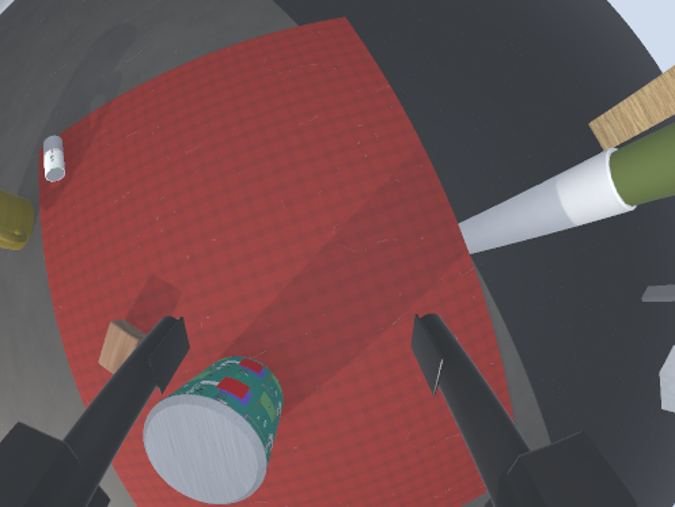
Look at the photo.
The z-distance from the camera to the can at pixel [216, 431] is 5.1 inches.
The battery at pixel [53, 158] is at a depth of 8.7 inches.
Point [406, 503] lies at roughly 9.1 inches from the camera.
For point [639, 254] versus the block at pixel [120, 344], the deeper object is point [639, 254].
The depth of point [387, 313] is 10.0 inches.
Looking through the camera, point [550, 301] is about 42.2 inches away.
